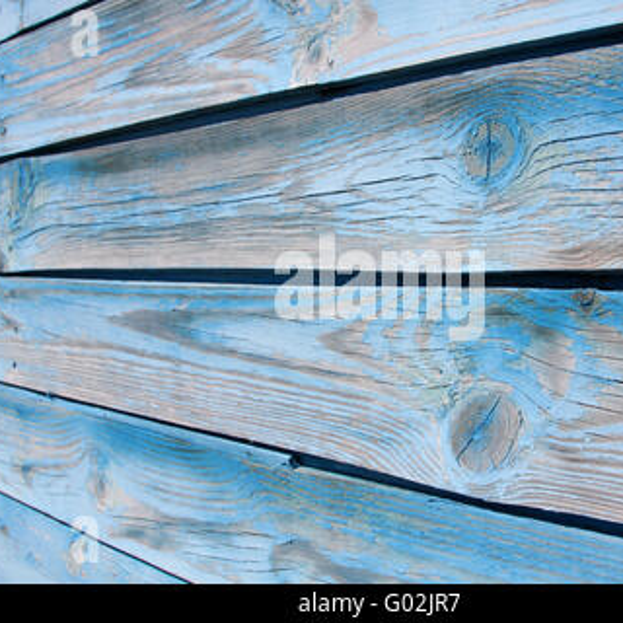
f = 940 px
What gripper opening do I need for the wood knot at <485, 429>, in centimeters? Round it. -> 3 cm
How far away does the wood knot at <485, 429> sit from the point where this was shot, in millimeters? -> 458 mm
